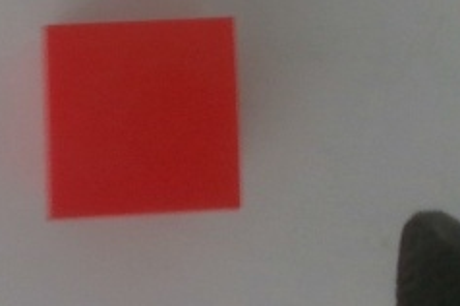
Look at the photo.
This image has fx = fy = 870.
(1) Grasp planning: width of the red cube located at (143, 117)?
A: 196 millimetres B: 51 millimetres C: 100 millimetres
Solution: B
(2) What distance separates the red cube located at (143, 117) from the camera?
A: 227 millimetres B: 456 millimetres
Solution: A
